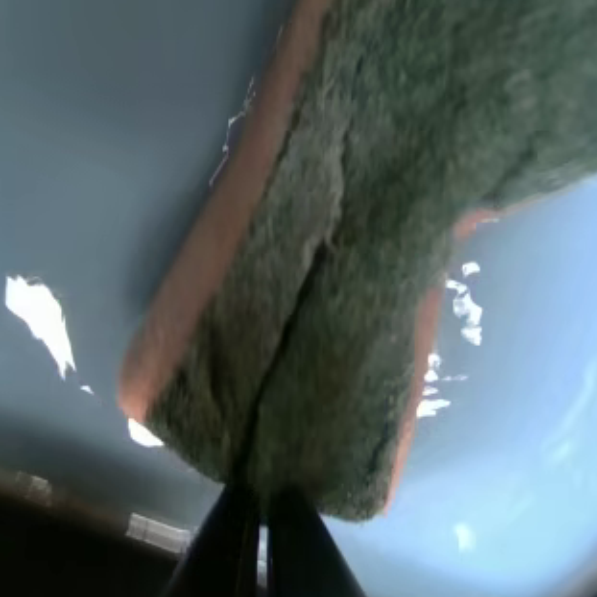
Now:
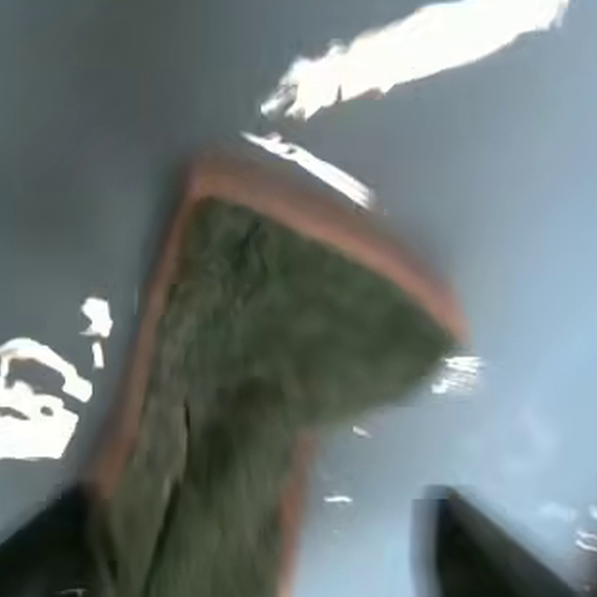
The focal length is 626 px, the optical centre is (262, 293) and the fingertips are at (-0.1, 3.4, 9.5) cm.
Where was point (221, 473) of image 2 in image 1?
[386, 241]
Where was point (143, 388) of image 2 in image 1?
[281, 130]
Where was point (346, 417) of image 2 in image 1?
[550, 189]
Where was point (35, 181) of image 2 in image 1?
out of view
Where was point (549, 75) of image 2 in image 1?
out of view
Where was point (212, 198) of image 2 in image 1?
out of view
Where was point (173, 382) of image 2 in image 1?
[331, 110]
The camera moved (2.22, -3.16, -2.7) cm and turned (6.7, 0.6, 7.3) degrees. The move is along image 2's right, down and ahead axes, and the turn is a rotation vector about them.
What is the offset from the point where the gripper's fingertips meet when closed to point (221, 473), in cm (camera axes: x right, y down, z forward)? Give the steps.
Same point in image 1: (386, 241)
Lens distortion: small
With the camera's turn undone = (386, 241) rotated by (-6.7, -0.6, -7.3) degrees = (376, 299)
Parallax in y = 299 − 473 = -174 px
Pixels from centre = 299 − 293 = 6 px
Depth = (focal length × move down − pixels from centre × move ahead) / parallax = (626 × (-3.16) − 6 × (-2.7)) / (-174) = (-1978.16 − (-16.2)) / (-174) = -1961.96 / (-174) = 11.3 cm
Right of the camera = (x − centre x) × depth / focal length = (221 − 262) × 11.3 / 626 = -0.7 cm
Down from the camera = (y − centre y) × depth / focal length = (473 − 293) × 11.3 / 626 = 3.2 cm
Offset = (right, down, depth) − fingertips = (-0.7, 3.2, 11.3) − (-0.1, 3.4, 9.5) = (-0.6, -0.2, 1.8) cm
Between the fingers? no
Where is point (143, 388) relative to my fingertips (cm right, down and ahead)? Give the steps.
Same point in image 1: (281, 130)
Lens distortion: small
With the camera's turn undone = (281, 130) rotated by (-6.7, -0.6, -7.3) degrees = (258, 205)
Parallax in y = 205 − 388 = -183 px
Pixels from centre = 205 − 293 = -88 px
Depth = (focal length × move down − pixels from centre × move ahead) / parallax = (626 × (-3.16) − (-88) × (-2.7)) / (-183) = (-1978.16 − 237.6) / (-183) = -2215.76 / (-183) = 12.1 cm
Right of the camera = (x − centre x) × depth / focal length = (143 − 262) × 12.1 / 626 = -2.3 cm
Down from the camera = (y − centre y) × depth / focal length = (388 − 293) × 12.1 / 626 = 1.8 cm
Offset = (right, down, depth) − fingertips = (-2.3, 1.8, 12.1) − (-0.1, 3.4, 9.5) = (-2.2, -1.6, 2.6) cm
Between the fingers? no
